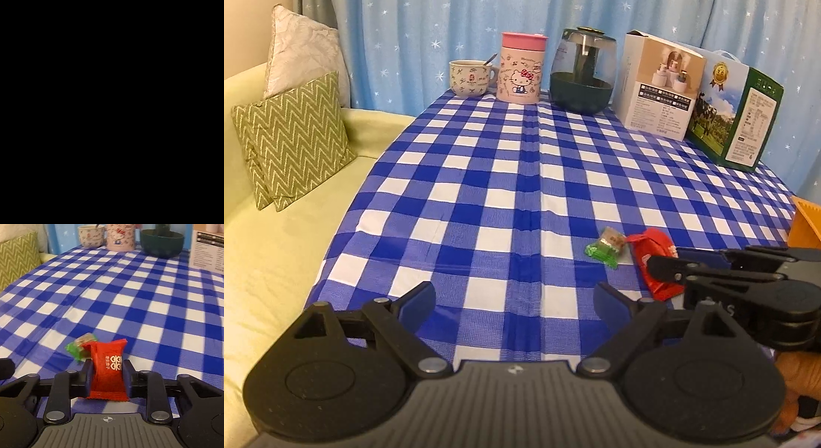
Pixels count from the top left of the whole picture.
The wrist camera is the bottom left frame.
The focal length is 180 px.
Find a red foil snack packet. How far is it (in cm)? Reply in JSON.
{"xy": [109, 371], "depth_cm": 13.6}
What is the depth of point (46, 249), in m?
1.133
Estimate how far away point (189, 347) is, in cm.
19.5
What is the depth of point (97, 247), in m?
0.524
